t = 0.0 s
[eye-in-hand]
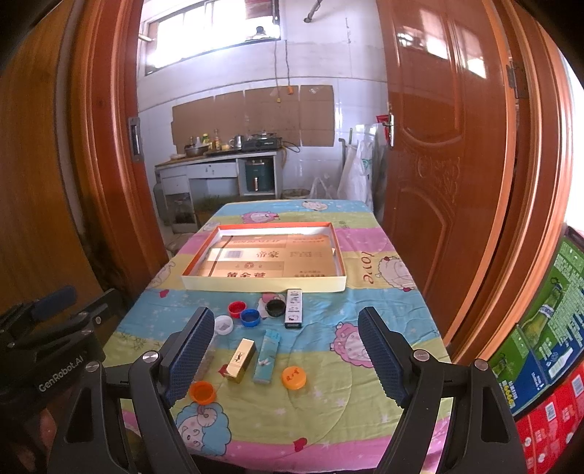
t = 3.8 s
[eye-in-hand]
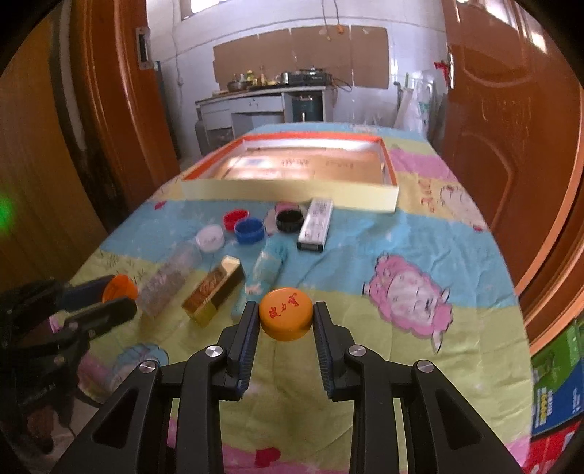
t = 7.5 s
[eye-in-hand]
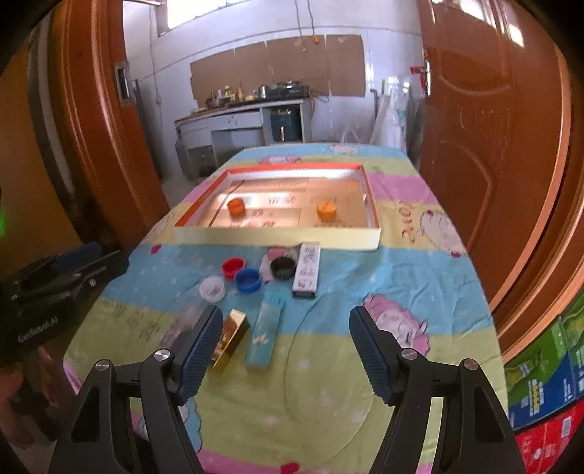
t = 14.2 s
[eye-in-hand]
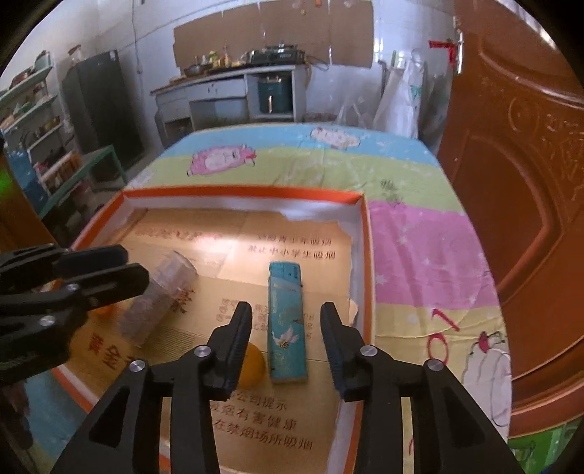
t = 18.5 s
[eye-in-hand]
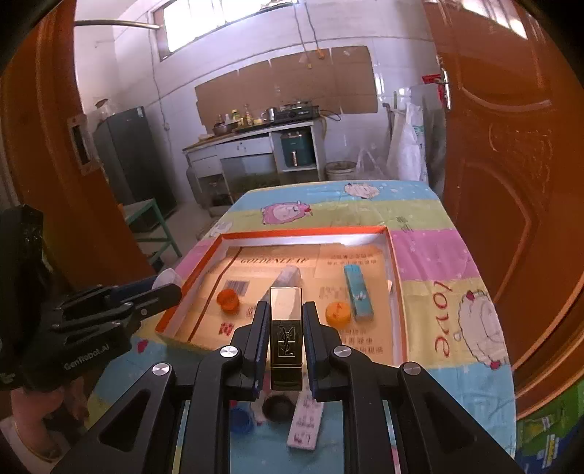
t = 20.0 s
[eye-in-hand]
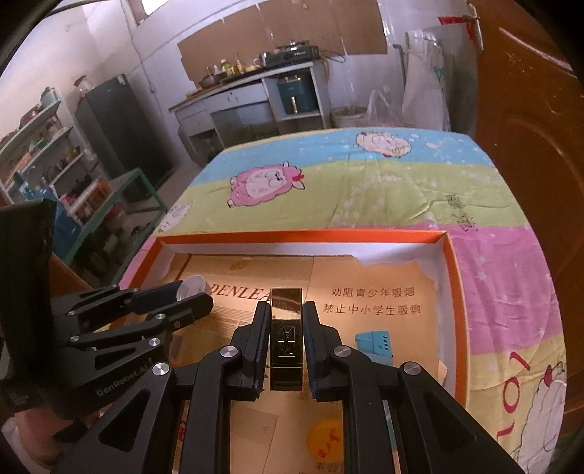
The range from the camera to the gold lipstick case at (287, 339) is 98 millimeters.
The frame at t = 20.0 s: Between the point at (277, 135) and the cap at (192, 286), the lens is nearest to the cap at (192, 286).
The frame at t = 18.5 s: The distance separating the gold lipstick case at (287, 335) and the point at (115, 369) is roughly 319 millimeters.
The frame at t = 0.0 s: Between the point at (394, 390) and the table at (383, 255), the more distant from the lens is the table at (383, 255).
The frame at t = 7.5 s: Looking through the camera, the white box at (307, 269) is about 250 millimeters away.
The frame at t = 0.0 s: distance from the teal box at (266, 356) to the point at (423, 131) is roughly 887 millimeters
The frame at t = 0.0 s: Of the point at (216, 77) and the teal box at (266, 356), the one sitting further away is the point at (216, 77).
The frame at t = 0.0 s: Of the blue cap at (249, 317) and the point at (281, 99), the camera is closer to the blue cap at (249, 317).
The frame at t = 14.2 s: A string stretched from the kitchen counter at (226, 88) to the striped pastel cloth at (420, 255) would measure 1589 millimeters.
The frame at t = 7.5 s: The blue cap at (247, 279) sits 257 millimeters from the camera.
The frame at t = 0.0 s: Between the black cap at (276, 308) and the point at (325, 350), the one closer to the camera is the point at (325, 350).
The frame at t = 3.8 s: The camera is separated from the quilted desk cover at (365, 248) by 203 millimeters.
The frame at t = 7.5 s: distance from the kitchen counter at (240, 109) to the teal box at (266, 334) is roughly 1799 millimeters
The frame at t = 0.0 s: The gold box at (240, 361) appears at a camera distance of 250 millimeters.
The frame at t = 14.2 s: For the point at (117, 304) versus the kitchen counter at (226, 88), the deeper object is the kitchen counter at (226, 88).
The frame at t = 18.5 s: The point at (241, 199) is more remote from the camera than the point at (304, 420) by 482 millimeters.
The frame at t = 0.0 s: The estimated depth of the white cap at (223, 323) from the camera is 323 millimeters.
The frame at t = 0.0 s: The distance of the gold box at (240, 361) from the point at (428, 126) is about 891 millimeters.
